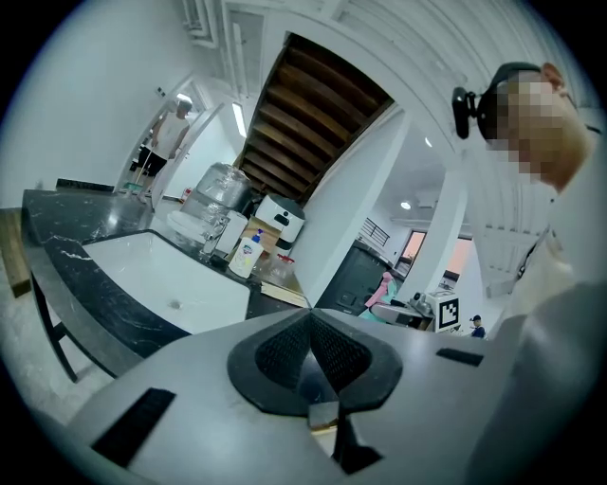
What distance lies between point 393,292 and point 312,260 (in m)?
0.90

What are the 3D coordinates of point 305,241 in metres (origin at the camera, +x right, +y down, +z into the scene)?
(-0.006, 0.008, 1.542)

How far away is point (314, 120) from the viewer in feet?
4.73

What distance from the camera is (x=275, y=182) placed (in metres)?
2.41

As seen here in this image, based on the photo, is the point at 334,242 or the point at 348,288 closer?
the point at 334,242

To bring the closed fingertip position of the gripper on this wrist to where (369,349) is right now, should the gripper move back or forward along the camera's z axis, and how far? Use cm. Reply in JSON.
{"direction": "back", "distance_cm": 5.6}

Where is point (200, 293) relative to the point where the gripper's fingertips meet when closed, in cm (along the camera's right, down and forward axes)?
(-28.3, 8.5, 20.0)

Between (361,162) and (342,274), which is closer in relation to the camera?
(342,274)

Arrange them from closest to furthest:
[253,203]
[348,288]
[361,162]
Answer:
1. [348,288]
2. [361,162]
3. [253,203]

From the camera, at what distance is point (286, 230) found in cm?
149.3

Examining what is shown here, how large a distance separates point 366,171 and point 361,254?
712 mm

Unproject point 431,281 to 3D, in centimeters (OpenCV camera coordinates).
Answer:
(106.0, 35.4, 96.6)

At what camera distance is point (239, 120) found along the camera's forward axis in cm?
232.1

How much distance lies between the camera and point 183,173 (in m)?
2.38

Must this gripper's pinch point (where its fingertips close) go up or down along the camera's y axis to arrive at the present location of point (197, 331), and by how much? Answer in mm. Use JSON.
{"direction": "down", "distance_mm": 118}

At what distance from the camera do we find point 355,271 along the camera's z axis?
3.848 ft

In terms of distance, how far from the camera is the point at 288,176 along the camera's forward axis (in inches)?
89.59

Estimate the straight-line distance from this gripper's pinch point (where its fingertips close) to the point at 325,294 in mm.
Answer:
1180

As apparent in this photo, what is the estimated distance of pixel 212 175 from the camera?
1.26 meters

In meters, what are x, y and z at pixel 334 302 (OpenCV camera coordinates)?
(0.237, 0.532, 1.149)

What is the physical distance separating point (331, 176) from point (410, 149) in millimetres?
3567

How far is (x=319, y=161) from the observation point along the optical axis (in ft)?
6.26

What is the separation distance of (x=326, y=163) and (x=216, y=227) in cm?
190.2

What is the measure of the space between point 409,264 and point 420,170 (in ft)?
15.92

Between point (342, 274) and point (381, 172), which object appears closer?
point (381, 172)

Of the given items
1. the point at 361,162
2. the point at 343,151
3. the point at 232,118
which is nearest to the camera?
the point at 361,162

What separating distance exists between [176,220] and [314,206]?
163.2 centimetres
